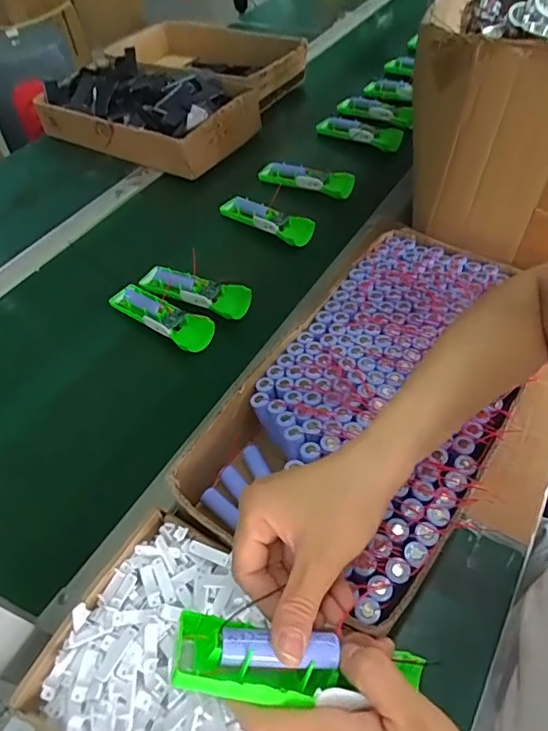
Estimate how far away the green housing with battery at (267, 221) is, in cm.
77.6
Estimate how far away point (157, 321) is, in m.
0.649
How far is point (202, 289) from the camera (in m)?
0.669
